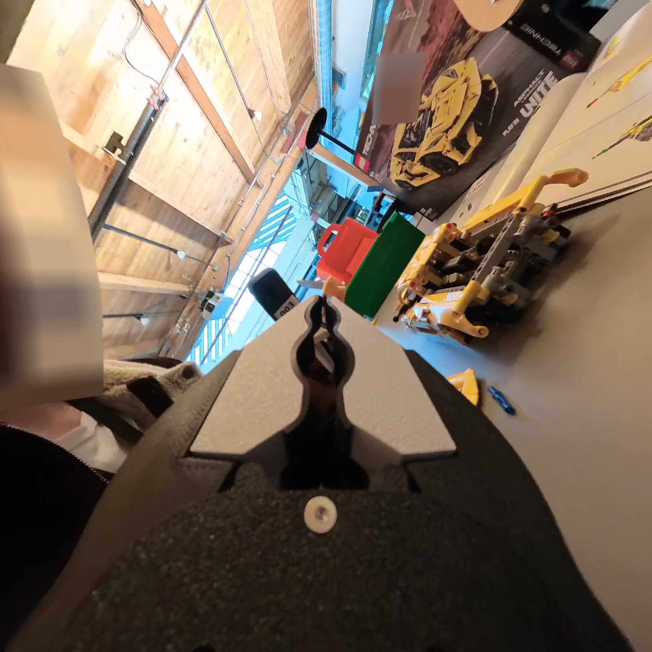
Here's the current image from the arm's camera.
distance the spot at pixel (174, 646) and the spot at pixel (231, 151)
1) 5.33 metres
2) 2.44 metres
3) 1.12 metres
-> 1
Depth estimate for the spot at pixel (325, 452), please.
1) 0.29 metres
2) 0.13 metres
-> 1
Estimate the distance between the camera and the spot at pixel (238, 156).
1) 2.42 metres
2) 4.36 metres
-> 2
